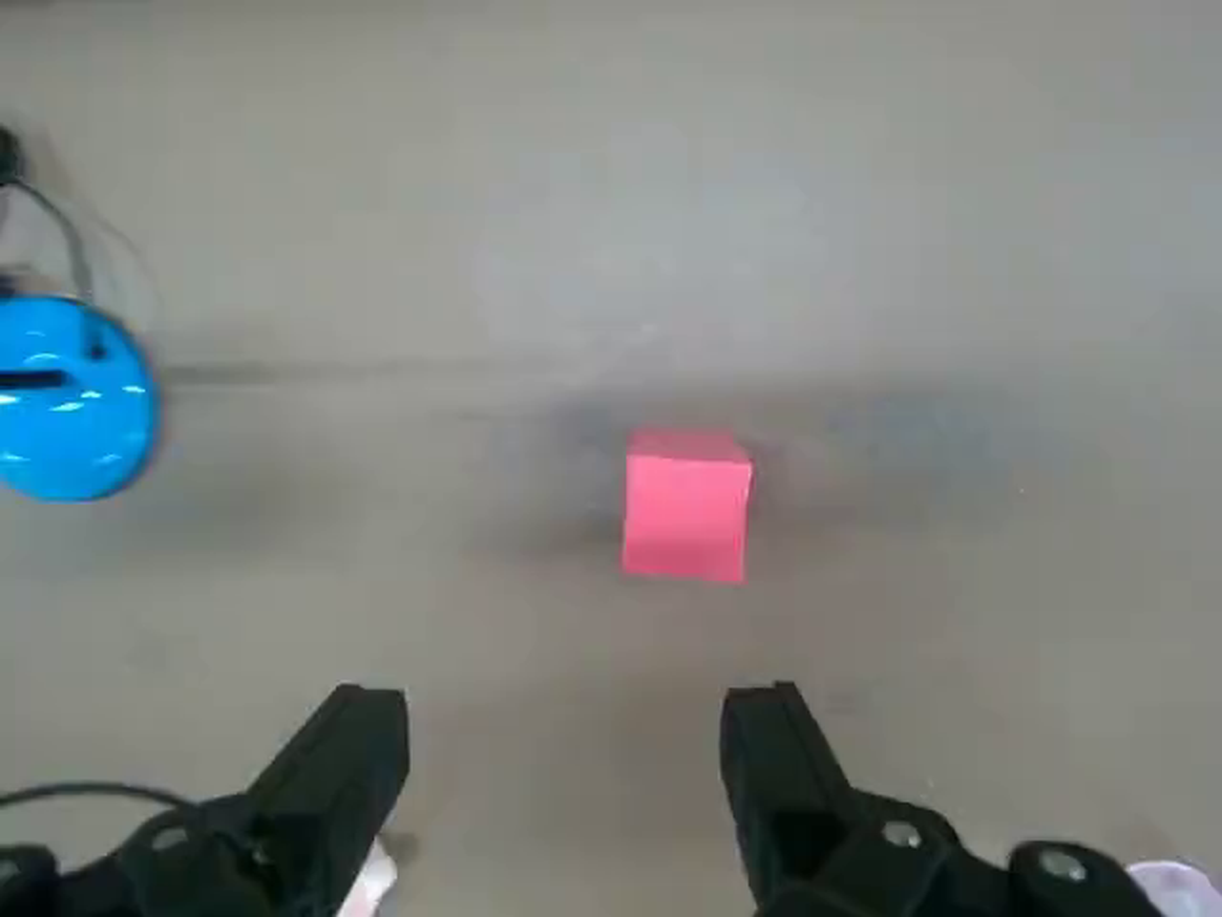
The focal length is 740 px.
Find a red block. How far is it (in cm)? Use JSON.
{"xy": [690, 478], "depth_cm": 35.4}
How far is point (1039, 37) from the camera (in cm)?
42.3
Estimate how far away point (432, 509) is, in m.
0.50
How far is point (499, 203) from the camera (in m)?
0.46
